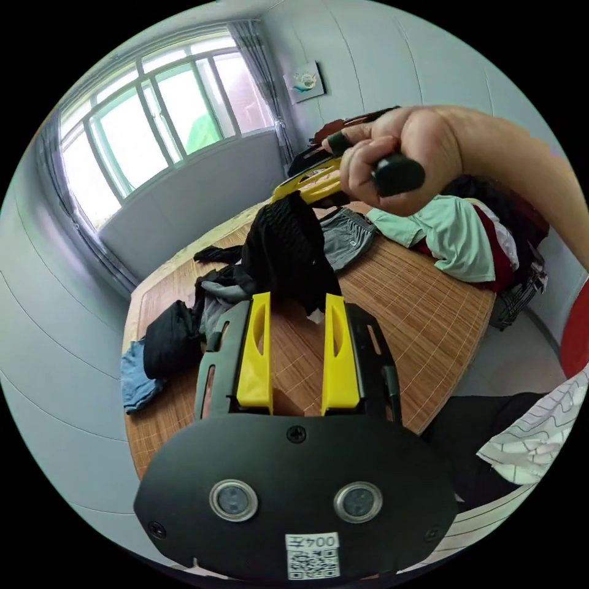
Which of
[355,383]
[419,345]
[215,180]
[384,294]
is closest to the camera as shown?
[355,383]

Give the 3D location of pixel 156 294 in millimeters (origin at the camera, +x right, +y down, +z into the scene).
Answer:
(-679, -27, 680)

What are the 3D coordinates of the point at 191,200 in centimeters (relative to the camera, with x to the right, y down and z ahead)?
(-86.8, -82.2, 114.0)

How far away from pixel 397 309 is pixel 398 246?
0.270 meters

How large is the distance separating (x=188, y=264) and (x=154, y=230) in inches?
31.20

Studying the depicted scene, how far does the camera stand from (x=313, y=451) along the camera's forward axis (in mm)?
41

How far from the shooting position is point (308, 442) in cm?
4.4

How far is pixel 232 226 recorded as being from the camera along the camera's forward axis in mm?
875

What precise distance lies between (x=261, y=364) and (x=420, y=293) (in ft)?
1.564

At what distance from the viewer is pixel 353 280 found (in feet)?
1.545

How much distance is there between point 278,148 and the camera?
52.17 inches

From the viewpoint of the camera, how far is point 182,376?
1.269 feet

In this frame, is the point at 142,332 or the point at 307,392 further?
the point at 142,332

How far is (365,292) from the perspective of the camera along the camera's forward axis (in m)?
0.437

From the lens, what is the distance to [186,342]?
367 millimetres

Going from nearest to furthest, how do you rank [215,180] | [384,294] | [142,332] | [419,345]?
[419,345] → [384,294] → [142,332] → [215,180]

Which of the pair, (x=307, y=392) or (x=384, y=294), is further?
(x=384, y=294)

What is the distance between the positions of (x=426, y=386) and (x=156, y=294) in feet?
3.395

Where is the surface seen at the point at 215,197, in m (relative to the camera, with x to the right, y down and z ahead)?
(-0.699, -0.887, 1.263)

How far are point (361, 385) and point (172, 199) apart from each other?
1.632m

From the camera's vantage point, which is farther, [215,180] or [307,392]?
[215,180]

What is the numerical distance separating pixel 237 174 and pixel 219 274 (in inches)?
52.40

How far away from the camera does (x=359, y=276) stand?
478mm
